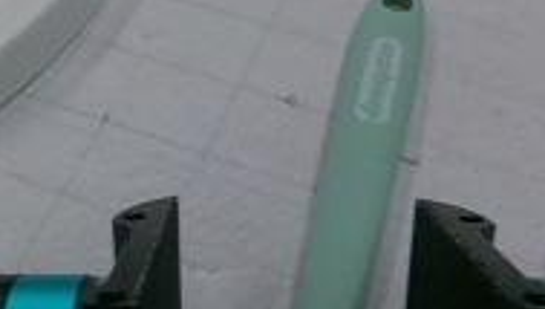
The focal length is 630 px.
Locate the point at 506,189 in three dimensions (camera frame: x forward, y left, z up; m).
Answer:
(0.131, -0.048, -0.007)

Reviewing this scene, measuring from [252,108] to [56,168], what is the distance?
4.4 centimetres

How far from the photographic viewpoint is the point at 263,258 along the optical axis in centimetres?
11.9

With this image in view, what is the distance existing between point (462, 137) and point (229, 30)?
2.33 inches

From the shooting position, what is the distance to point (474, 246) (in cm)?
8.1

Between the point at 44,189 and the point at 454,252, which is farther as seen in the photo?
the point at 44,189

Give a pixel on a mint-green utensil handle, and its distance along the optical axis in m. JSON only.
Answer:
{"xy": [353, 203], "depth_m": 0.119}

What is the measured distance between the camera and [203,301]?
0.372 feet

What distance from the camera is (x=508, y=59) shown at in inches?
5.97

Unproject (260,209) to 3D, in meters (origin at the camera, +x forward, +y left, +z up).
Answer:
(0.125, 0.002, -0.011)

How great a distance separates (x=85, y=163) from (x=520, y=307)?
3.60 inches

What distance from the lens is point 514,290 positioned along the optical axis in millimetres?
71

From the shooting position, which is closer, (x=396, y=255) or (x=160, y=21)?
(x=396, y=255)

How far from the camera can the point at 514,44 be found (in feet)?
0.51

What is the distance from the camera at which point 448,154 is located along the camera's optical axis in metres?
0.14

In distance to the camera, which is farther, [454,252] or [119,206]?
[119,206]

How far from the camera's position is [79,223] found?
0.12m
